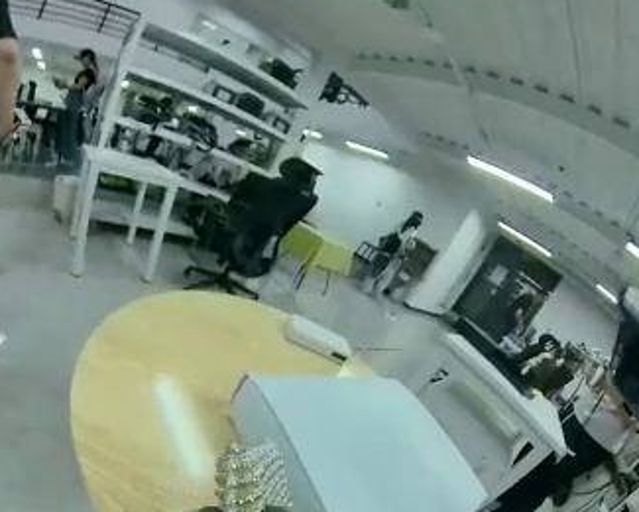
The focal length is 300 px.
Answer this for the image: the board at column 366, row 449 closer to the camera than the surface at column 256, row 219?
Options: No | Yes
Yes
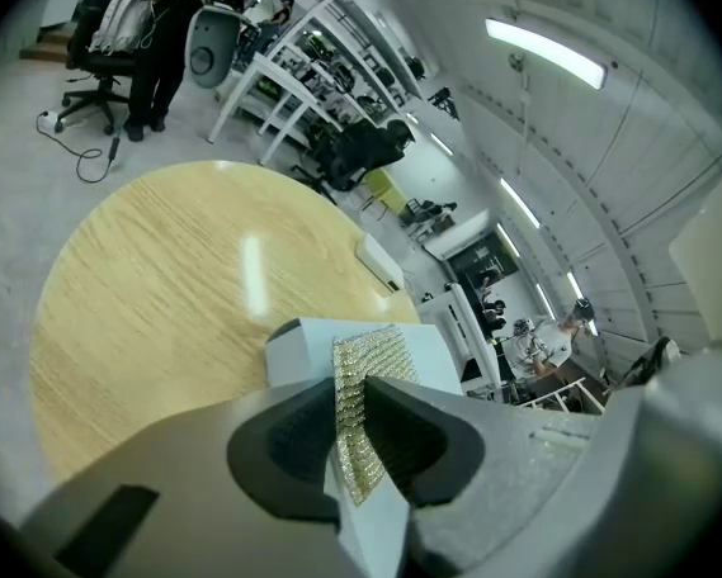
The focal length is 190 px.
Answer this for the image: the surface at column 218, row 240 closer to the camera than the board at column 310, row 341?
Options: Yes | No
No
